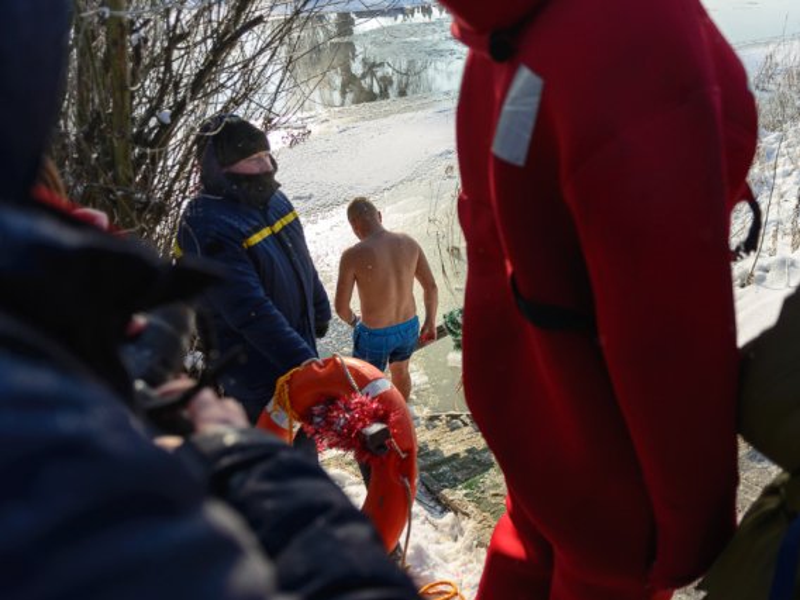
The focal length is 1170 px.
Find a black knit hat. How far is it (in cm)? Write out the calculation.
Pixel: (233, 140)
Edge pixels: (200, 134), (269, 145)
Size in the image = sqrt((269 - 200)**2 + (145 - 134)**2) = 70 px
Real size ~ 25.2 cm
Depth = focal length * real size / size in the image = 1170 * 25.2 / 70 = 421.2 cm
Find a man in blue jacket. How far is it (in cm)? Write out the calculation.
Pixel: (254, 262)
Edge pixels: (226, 116), (271, 397)
Size in the image = sqrt((271 - 226)**2 + (397 - 116)**2) = 285 px
Real size ~ 105.1 cm
Depth = focal length * real size / size in the image = 1170 * 105.1 / 285 = 431.5 cm
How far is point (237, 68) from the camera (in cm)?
437.4
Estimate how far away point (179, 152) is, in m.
4.349
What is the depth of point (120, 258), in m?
2.009
